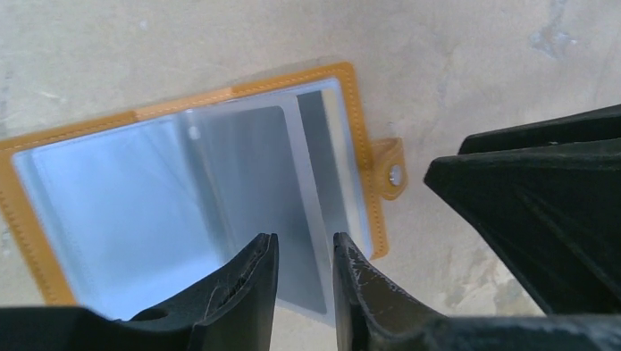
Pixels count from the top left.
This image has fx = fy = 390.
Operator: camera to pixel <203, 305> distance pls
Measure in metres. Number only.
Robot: 0.078
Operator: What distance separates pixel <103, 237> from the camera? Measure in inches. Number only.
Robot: 6.8
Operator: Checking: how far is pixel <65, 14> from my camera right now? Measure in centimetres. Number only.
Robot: 15.4
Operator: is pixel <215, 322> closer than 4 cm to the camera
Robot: No.
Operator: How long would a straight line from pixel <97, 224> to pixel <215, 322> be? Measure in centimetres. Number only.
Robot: 13.1
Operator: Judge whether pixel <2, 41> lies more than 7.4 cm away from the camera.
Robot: Yes.
